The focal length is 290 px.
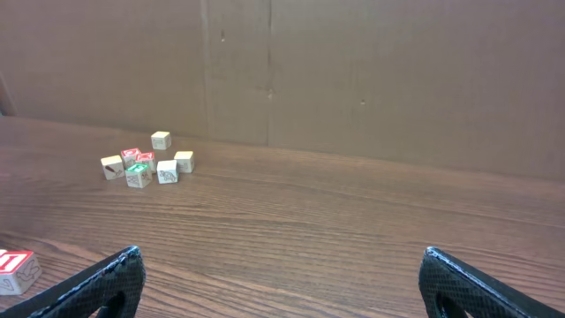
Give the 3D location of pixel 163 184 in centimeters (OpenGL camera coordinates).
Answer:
(-20.1, -4.6, -49.4)

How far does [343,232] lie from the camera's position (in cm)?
39.1

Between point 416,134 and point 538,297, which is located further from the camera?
point 416,134

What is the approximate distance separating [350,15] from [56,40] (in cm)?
70.0

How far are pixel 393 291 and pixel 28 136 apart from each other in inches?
32.60

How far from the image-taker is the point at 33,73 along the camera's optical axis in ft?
2.486

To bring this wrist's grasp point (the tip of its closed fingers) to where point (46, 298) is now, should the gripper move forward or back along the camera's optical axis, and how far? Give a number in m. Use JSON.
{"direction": "back", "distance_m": 0.034}

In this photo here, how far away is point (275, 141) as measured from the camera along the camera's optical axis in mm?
653

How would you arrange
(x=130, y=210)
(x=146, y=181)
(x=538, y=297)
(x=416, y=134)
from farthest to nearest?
(x=416, y=134) > (x=146, y=181) > (x=130, y=210) > (x=538, y=297)

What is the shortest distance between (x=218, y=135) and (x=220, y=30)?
0.231 metres

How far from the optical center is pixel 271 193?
0.474 metres

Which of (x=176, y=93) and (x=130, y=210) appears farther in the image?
(x=176, y=93)

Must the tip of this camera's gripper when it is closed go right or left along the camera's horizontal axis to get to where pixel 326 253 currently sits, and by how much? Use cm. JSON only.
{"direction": "right", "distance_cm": 5.8}

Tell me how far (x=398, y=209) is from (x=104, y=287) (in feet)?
1.443

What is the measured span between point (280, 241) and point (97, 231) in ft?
0.801

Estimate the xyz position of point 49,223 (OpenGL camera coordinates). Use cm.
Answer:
(-31.6, -9.1, -39.0)

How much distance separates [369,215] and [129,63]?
623 millimetres

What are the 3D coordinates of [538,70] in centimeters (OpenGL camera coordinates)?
(43.7, 14.8, -47.9)

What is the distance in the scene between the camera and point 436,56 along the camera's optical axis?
0.507 m

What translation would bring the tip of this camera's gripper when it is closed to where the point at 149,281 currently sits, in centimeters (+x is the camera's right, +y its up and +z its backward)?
(-14.2, -10.0, -21.5)

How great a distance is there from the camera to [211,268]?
0.328 metres

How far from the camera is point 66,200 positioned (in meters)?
0.440

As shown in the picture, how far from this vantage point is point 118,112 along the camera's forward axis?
0.731 meters

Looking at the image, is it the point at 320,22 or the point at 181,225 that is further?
the point at 320,22

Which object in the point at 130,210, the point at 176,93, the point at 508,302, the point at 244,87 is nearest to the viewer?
the point at 508,302

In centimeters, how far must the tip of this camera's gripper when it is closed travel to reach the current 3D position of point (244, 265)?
25.9

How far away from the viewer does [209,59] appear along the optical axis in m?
0.611
